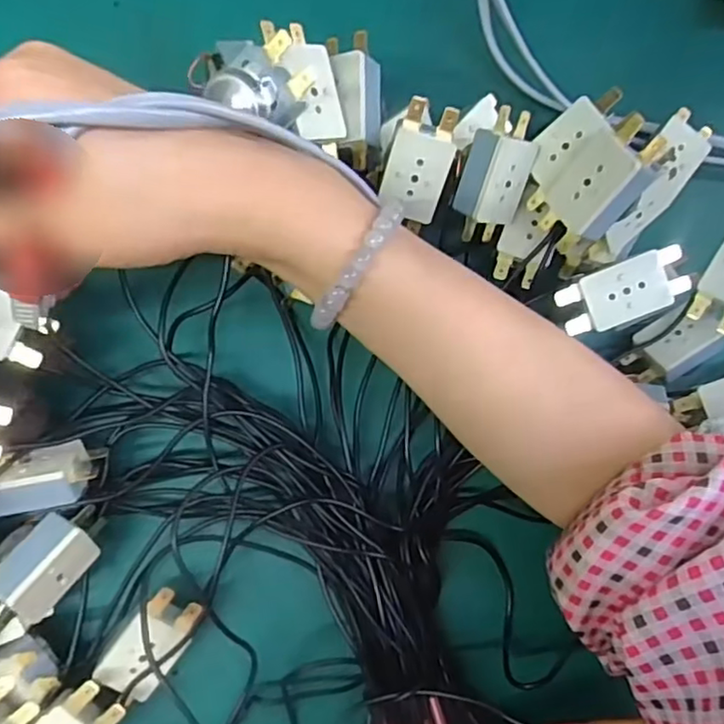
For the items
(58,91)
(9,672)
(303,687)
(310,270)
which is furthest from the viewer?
(303,687)

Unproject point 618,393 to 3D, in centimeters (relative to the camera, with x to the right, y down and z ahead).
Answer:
(10.6, 1.3, 25.9)

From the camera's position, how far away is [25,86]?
0.650 feet

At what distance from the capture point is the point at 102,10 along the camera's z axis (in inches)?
14.17

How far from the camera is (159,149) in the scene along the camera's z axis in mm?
208

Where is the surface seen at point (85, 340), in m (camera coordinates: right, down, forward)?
(-0.132, -0.010, 0.315)

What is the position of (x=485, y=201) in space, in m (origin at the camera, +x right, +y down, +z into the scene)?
(0.056, -0.073, 0.292)

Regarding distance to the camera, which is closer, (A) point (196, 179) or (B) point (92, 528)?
(A) point (196, 179)

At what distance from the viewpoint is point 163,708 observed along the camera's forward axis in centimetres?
30.7

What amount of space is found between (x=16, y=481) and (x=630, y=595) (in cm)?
24.7

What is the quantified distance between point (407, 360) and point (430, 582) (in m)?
0.119

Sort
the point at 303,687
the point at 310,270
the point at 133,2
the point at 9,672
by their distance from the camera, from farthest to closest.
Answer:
the point at 133,2 > the point at 303,687 > the point at 9,672 > the point at 310,270

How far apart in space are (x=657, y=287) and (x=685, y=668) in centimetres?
16.3

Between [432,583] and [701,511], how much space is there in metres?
0.144

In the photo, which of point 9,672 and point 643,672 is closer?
point 643,672

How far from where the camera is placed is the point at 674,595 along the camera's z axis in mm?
204

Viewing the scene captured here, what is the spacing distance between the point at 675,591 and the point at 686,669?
0.029m

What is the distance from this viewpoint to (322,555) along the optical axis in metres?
0.300

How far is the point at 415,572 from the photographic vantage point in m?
0.301

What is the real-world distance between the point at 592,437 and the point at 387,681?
148 millimetres

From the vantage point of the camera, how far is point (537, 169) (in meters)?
0.298

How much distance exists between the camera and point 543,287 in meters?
0.309
